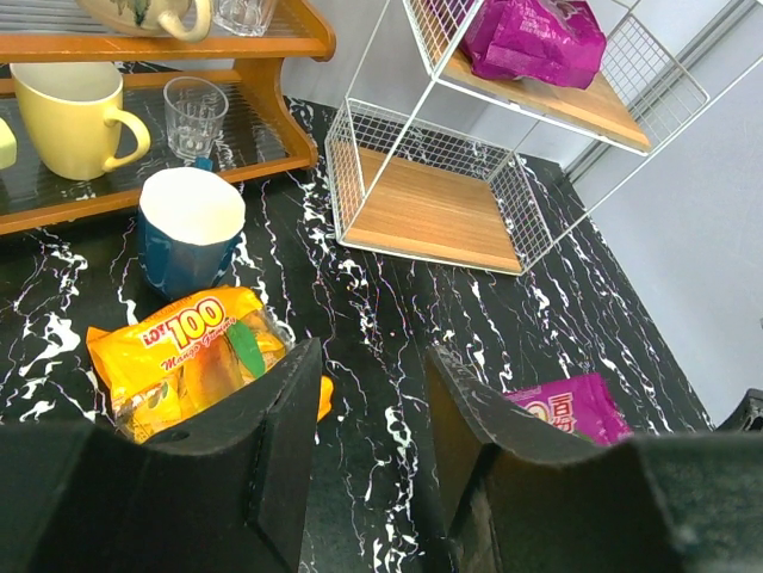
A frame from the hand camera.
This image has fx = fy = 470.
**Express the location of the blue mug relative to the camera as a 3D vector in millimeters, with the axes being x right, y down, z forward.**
(-155, -64, 377)

